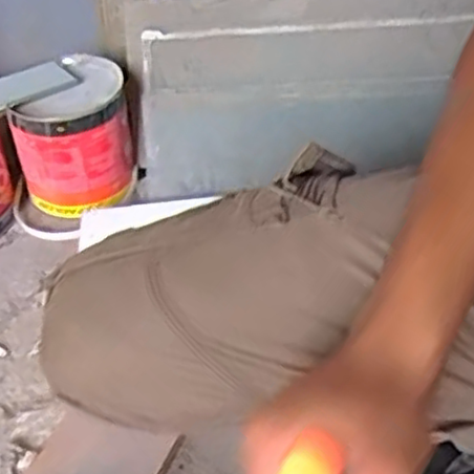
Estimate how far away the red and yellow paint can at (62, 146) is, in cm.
98.1
